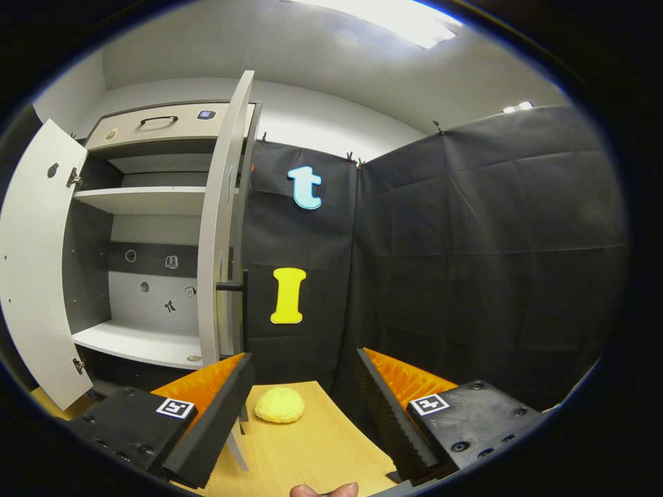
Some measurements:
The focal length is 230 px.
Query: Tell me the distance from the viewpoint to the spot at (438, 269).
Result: The spot at (438, 269) sits about 82.0cm away.
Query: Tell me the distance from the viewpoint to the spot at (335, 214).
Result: The spot at (335, 214) sits about 128.9cm away.
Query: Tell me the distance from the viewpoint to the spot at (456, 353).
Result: The spot at (456, 353) sits about 65.6cm away.
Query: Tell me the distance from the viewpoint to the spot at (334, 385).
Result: The spot at (334, 385) sits about 115.3cm away.
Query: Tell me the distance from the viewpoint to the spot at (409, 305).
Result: The spot at (409, 305) sits about 90.5cm away.
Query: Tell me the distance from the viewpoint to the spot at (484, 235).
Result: The spot at (484, 235) sits about 67.1cm away.
